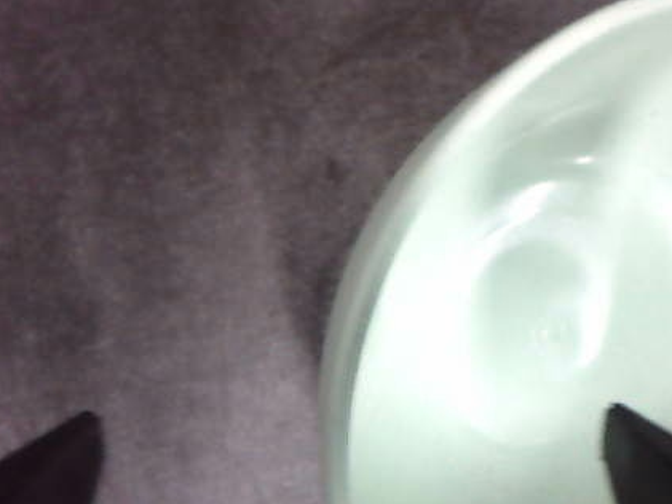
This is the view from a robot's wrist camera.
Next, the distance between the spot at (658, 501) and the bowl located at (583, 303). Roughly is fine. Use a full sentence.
The real-world distance between the spot at (658, 501) and the bowl located at (583, 303) is approximately 0.07 m.
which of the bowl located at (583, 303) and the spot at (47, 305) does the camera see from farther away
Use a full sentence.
Checking the bowl located at (583, 303) against the spot at (47, 305), the farther from the camera turns out to be the bowl located at (583, 303).
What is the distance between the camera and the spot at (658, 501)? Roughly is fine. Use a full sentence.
The depth of the spot at (658, 501) is 0.10 m.
